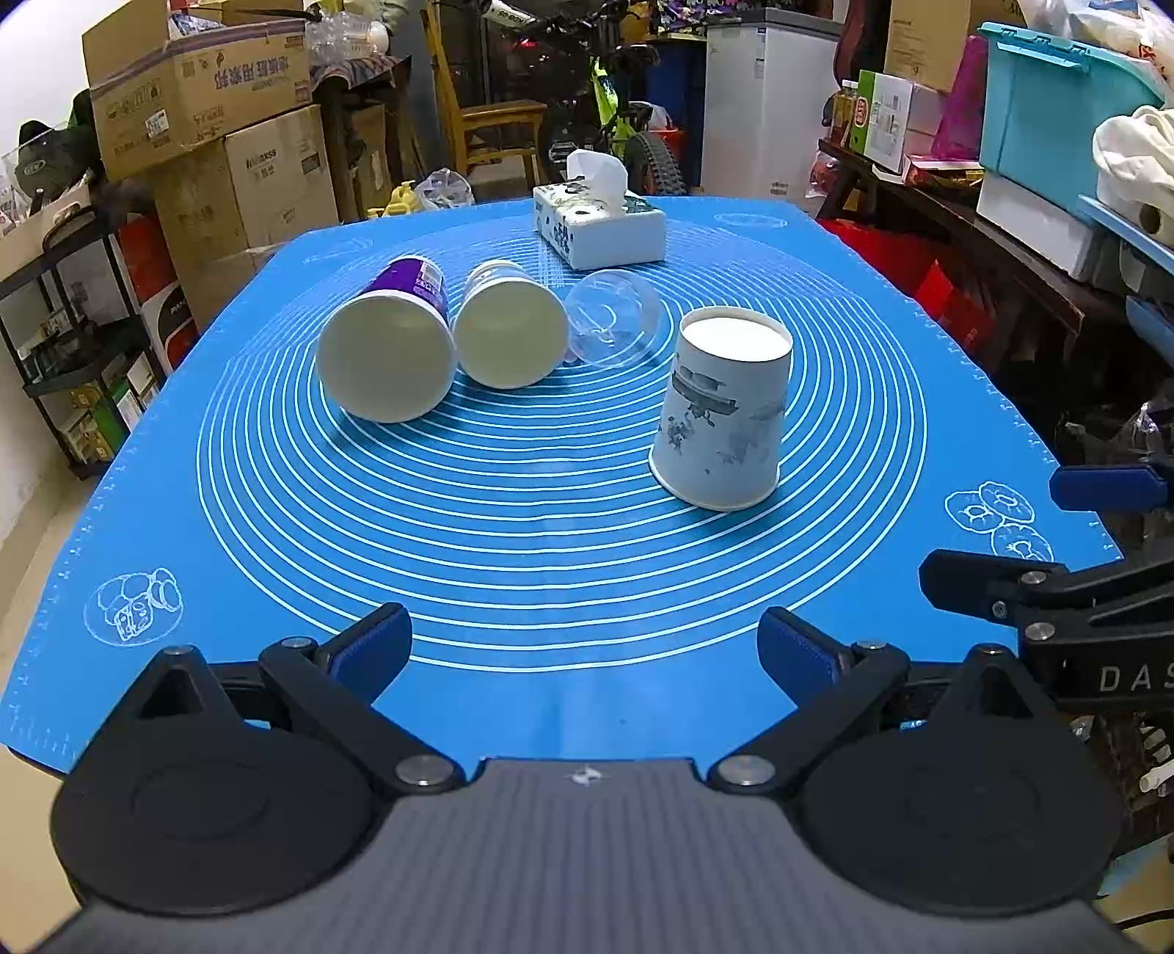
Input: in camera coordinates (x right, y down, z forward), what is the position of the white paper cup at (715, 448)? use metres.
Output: (0.055, -0.014, 0.234)
